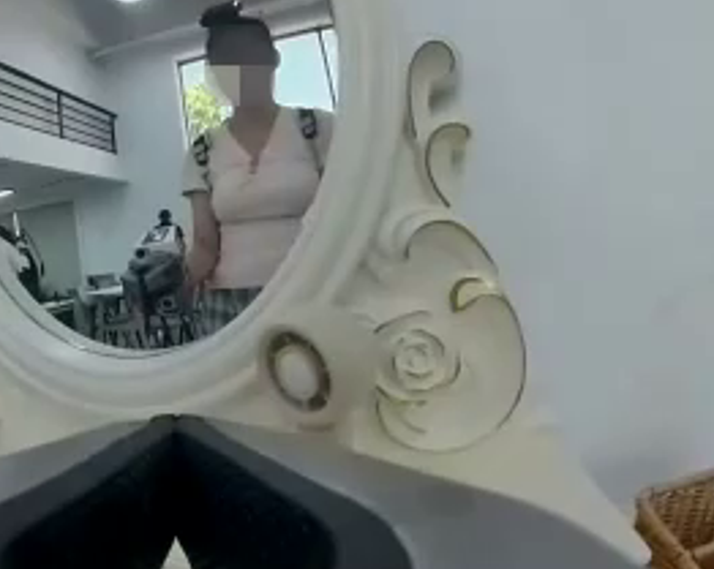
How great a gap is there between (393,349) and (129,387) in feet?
0.73

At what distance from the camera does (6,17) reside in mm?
302

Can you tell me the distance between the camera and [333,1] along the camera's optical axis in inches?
11.20

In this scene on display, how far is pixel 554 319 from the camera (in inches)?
13.44

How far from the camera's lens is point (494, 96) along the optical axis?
319 millimetres

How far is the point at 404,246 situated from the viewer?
0.31 m

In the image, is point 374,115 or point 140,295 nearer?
point 374,115

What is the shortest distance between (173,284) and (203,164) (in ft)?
0.38

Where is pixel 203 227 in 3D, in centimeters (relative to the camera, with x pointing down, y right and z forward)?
(-5.0, -13.4, 34.8)

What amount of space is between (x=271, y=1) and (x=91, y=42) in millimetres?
201

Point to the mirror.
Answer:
(159,102)

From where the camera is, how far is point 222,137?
341 mm

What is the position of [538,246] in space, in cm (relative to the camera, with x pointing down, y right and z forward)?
(-2.6, 14.0, 33.4)

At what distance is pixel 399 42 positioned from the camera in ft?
0.95

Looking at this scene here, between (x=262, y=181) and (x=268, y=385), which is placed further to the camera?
(x=262, y=181)

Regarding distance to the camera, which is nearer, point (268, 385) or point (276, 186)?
point (268, 385)

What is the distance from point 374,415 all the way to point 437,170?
18.1 cm

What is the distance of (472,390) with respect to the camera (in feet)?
1.07
